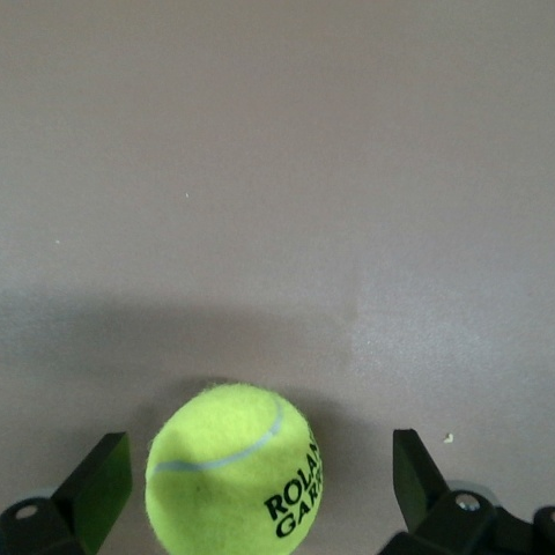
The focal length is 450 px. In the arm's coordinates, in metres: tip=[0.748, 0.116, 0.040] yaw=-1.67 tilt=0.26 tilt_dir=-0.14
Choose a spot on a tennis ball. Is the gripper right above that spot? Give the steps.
Tennis ball: pixel (234, 474)
Going straight down, the gripper lands at: (262, 442)
Offset right in the picture ≈ -0.008 m
Offset up in the picture ≈ -0.007 m
Picture right, in the arm's axes = (cos(yaw), sin(yaw)) = (cos(-1.67), sin(-1.67)) = (-0.099, -0.995)
Picture up, in the arm's axes = (-sin(yaw), cos(yaw)) = (0.995, -0.099)
Move = offset right · picture right + offset up · picture up = -0.008 · (-0.099, -0.995) + (-0.007) · (0.995, -0.099) = (-0.006, 0.009) m
Goal = tip + move = (0.748, 0.116) + (-0.006, 0.009) = (0.742, 0.125) m
Distance to move = √((-0.006)² + 0.009²) = 0.011 m
Lined up (within 0.02 m)? 0.011 < 0.02, so yes
